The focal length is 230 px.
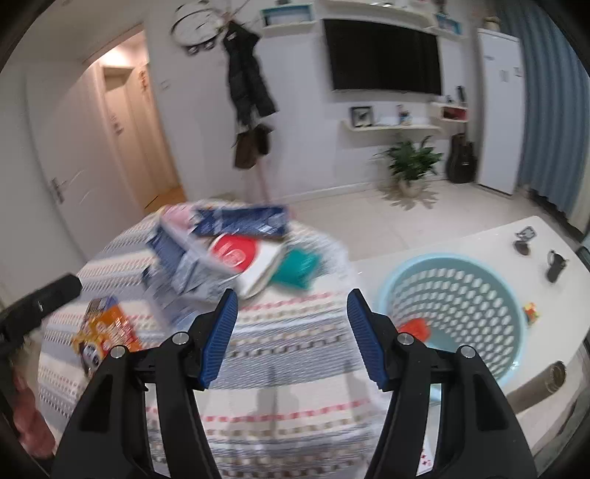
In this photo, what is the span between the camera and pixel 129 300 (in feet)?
0.875

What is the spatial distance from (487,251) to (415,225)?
0.853 metres

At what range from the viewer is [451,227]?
53.94 inches

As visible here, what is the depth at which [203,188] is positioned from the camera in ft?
5.950

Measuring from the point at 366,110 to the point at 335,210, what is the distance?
876mm

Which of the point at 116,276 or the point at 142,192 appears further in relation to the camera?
the point at 142,192

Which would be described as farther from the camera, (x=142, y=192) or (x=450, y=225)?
(x=142, y=192)

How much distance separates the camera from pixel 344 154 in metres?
1.769

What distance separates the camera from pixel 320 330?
0.212 meters

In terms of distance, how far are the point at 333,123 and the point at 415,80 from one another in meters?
0.853

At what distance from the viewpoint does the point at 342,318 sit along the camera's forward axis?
0.714 feet

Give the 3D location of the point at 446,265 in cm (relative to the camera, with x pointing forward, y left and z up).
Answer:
(34.9, -28.2, -4.6)

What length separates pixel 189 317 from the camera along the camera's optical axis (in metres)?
0.187

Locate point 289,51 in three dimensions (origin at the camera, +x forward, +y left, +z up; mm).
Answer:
(1240, 31, 1390)

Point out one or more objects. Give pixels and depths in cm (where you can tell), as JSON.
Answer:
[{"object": "phone stand", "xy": [524, 239]}, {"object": "orange wrapper", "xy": [107, 328]}, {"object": "white table", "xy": [479, 239], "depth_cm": 68.9}, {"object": "black mug", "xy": [553, 265]}, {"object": "coat rack", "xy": [251, 92], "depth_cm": 107.5}, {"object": "steel flask", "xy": [542, 383]}]

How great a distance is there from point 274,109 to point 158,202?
2315 mm

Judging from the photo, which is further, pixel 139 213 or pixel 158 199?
pixel 158 199

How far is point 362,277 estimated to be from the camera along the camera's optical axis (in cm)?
66.9
